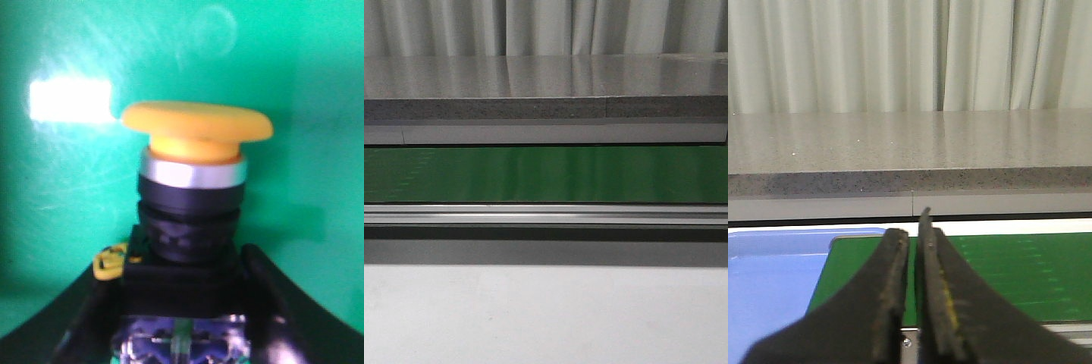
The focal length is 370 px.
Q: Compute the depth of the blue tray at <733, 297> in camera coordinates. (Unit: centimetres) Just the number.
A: 45.7
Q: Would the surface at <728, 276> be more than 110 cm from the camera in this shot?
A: no
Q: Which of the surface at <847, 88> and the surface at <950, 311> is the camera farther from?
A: surface at <847, 88>
